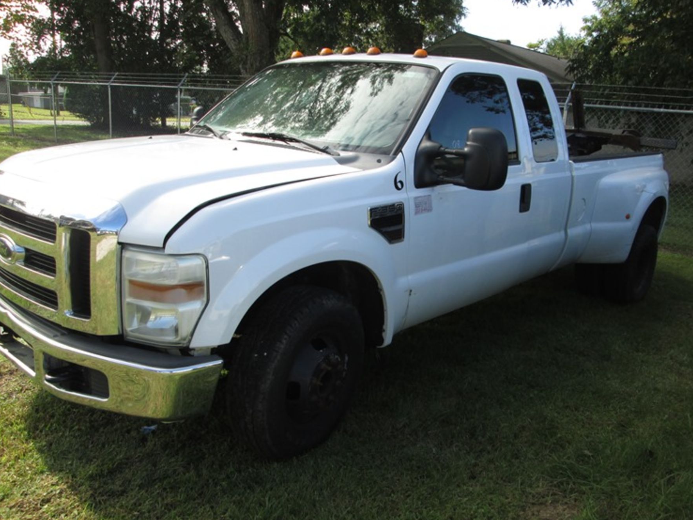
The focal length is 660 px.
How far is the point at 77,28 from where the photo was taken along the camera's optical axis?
26.0 m

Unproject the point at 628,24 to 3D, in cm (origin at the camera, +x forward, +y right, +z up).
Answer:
(1566, 671, 561)

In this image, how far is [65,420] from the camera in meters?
3.36

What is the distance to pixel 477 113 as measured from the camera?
4.02 metres

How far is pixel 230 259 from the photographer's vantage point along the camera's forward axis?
8.56 feet

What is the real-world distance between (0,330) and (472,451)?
2.39m

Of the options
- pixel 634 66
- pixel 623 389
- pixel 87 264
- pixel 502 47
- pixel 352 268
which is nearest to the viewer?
pixel 87 264

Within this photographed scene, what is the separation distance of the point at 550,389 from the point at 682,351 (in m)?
1.47

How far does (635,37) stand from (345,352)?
48.8 feet

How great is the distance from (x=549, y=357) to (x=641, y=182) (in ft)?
6.45

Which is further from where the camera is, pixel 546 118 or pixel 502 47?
pixel 502 47

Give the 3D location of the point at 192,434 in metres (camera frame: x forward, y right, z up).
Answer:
(3.31, -0.77, -0.87)

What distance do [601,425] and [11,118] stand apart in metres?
21.0

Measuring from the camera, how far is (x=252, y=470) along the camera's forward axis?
9.86 feet

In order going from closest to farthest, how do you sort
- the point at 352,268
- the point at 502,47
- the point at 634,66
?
1. the point at 352,268
2. the point at 634,66
3. the point at 502,47

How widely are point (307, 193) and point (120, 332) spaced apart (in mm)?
982

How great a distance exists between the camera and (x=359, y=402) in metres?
3.76

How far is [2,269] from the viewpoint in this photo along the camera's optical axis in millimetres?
3093

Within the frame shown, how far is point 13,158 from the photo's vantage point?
11.0 ft

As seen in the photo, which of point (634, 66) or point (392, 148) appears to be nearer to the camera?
point (392, 148)

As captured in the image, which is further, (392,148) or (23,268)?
(392,148)

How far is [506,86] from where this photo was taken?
14.2 ft

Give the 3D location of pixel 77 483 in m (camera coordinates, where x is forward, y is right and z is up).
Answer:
(2.86, -1.16, -0.97)
